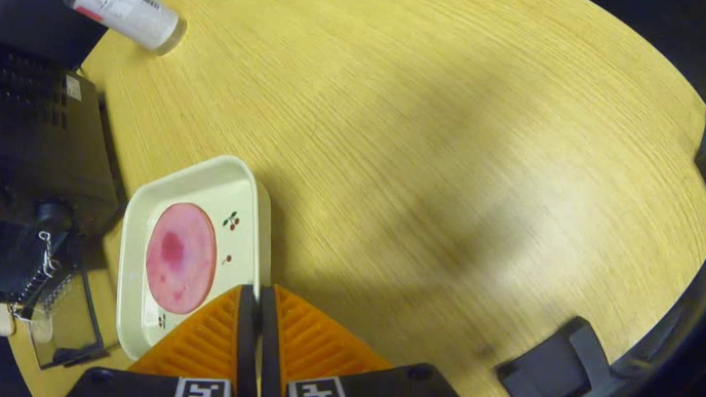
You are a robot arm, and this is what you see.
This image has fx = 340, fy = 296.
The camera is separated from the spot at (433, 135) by 19.6 cm.
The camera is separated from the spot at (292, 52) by 24.1 cm.
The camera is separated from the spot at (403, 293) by 18.7 cm.
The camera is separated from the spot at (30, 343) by 33.4 cm.
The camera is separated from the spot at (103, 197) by 25.1 cm.
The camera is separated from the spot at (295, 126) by 22.9 cm.
